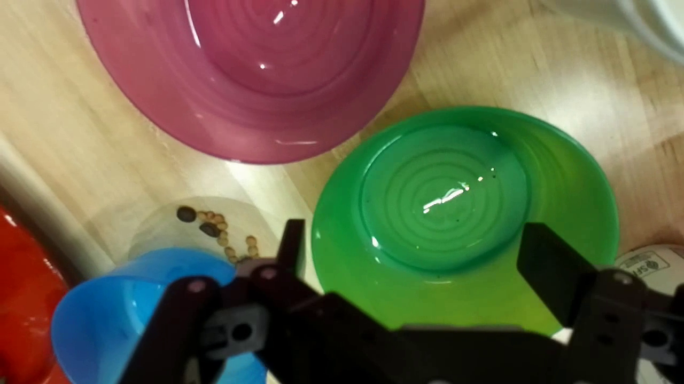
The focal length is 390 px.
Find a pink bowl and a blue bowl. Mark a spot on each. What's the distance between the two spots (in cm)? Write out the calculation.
Pink bowl: at (267, 122), depth ≈ 17.5 cm
Blue bowl: at (101, 314), depth ≈ 22.9 cm
Difference across the image ≈ 14.8 cm
Depth difference = 22.9 - 17.5 = 5.4 cm
Total distance = √(difference across the image² + depth difference²) = √(14.8² + 5.4²) = 15.8 cm
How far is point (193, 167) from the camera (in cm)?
20.6
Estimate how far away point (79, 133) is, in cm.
20.5
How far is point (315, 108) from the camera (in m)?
0.180
